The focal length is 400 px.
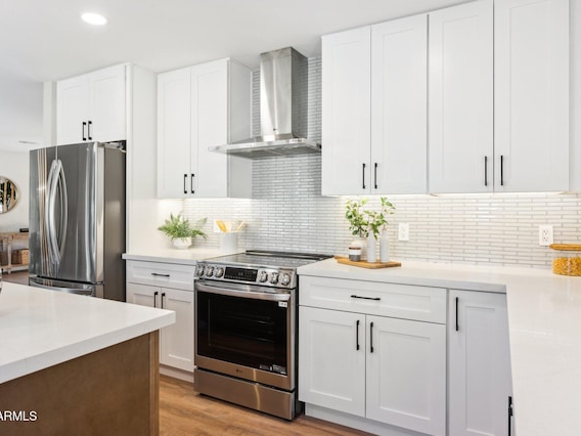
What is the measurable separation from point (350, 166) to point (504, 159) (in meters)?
0.91

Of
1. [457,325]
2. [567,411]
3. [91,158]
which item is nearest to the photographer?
[567,411]

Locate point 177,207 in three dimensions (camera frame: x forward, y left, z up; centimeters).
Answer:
(382, 108, 10)

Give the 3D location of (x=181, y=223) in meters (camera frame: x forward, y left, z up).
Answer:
(3.73, 1.01, -0.05)

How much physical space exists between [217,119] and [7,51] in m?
1.68

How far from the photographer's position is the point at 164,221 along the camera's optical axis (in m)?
3.69

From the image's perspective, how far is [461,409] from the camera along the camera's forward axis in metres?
2.09

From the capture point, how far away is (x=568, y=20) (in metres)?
2.11

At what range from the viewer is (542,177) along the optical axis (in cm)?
217

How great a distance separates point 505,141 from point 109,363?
2217mm

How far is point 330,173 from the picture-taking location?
9.05 feet

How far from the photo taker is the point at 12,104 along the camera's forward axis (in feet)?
15.7

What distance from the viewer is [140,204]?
344 centimetres

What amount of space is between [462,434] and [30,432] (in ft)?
6.44

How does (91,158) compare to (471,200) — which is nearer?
(471,200)

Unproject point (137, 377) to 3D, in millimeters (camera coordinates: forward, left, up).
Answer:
(1383, 527, -548)

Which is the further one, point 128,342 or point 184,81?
point 184,81

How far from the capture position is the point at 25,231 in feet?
28.2

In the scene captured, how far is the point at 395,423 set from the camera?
224 centimetres

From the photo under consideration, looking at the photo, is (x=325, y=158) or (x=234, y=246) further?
(x=234, y=246)

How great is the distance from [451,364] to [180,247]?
8.02ft

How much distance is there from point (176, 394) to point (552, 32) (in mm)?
3242

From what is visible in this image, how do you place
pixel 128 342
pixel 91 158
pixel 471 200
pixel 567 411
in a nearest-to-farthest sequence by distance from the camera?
pixel 567 411 < pixel 128 342 < pixel 471 200 < pixel 91 158
